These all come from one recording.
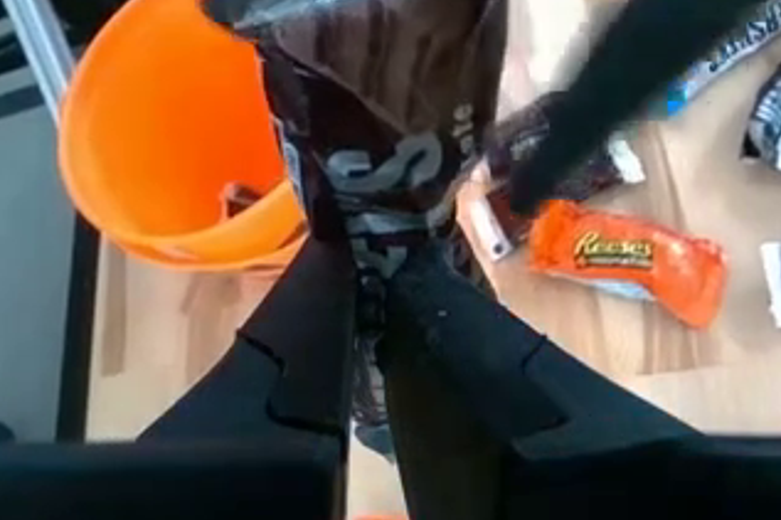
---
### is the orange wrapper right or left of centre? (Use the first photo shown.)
right

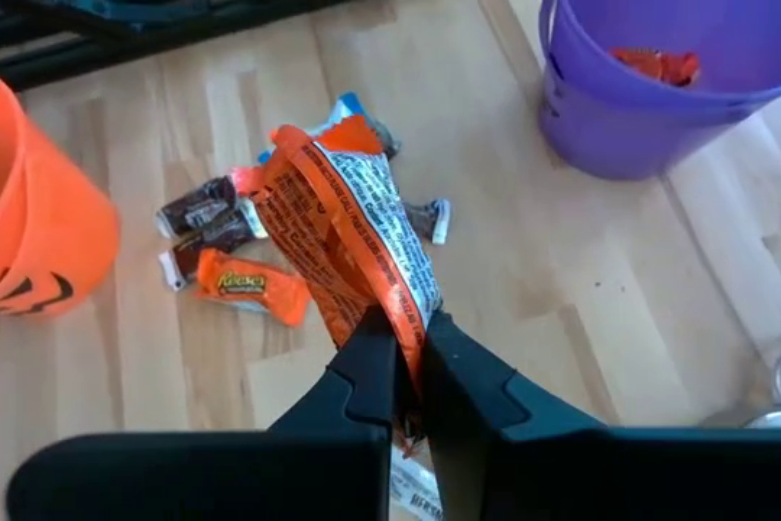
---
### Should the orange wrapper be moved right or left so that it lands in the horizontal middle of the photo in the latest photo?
right

